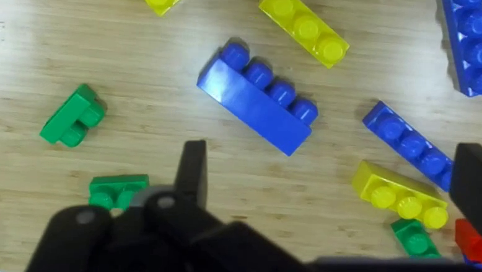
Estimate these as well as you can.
max dimension of the blue building block at <235, 78>	128 millimeters
distance from camera to the blue building block at <235, 78>	463 millimeters
real distance the slanted blue block at <384, 122> to the yellow brick at <282, 5>	166 millimeters
